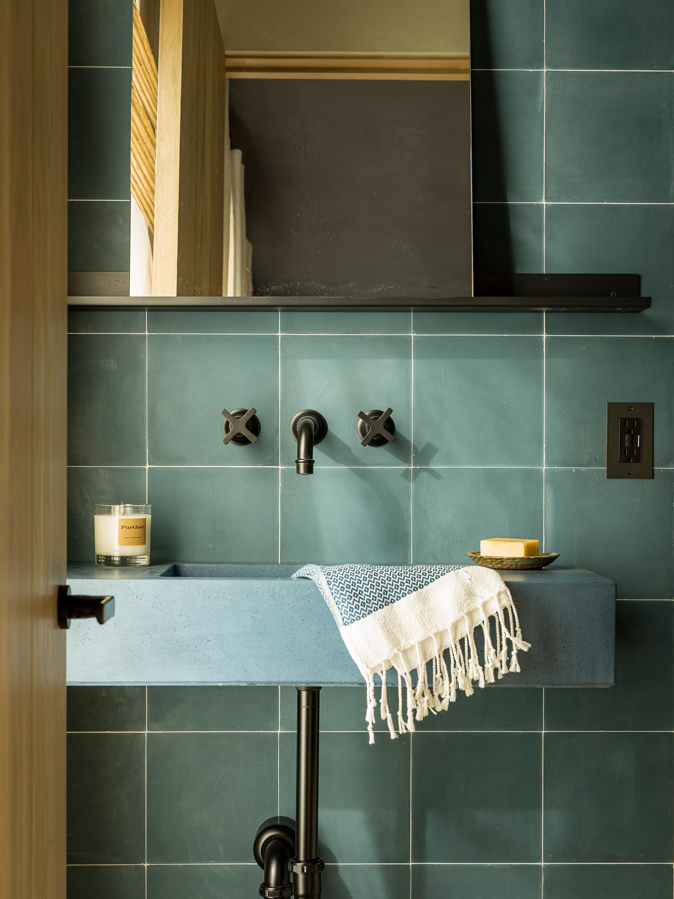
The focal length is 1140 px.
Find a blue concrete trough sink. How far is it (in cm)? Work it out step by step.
Location: (306, 626)
Opposite edges: (72, 626), (611, 630)
Span in the image = √((611 − 72)² + (630 − 626)²) = 539 px
Physical span ≈ 72.0 cm
Distance = focal length × physical span ÷ span in the image = 1140 × 72.0 ÷ 539 = 152.3 cm
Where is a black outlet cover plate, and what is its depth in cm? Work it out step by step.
Location: (615, 440)
Opposite edges: (629, 403), (629, 479)
Span in the image = 479 − 403 = 76 px
Physical span ≈ 12.0 cm
Distance = focal length × physical span ÷ span in the image = 1140 × 12.0 ÷ 76 = 180.0 cm
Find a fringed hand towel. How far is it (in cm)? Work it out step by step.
Location: (420, 629)
Opposite edges: (293, 575), (525, 651)
Span in the image = √((525 − 293)² + (651 − 575)²) = 244 px
Physical span ≈ 32.1 cm
Distance = focal length × physical span ÷ span in the image = 1140 × 32.1 ÷ 244 = 150.0 cm
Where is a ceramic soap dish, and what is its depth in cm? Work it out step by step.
Location: (513, 561)
Opposite edges: (466, 554), (557, 558)
Span in the image = √((557 − 466)² + (558 − 554)²) = 91 px
Physical span ≈ 13.2 cm
Distance = focal length × physical span ÷ span in the image = 1140 × 13.2 ÷ 91 = 165.4 cm
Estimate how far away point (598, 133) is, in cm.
178.3
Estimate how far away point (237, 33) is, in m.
1.742
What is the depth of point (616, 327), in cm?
178.7
